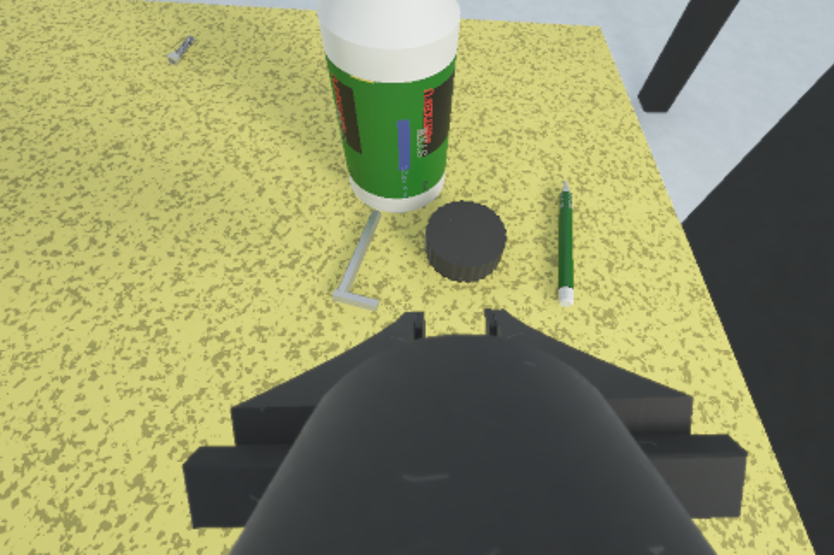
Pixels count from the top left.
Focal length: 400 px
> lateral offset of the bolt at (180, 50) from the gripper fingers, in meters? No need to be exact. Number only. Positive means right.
-0.23
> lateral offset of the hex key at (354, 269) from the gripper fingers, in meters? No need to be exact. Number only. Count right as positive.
-0.06
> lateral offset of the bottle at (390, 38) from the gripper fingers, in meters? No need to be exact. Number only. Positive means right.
-0.03
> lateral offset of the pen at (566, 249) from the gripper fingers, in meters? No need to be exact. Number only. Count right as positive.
0.07
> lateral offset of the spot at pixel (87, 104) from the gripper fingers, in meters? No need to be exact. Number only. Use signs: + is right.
-0.28
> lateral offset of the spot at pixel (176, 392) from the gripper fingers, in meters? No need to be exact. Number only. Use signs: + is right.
-0.14
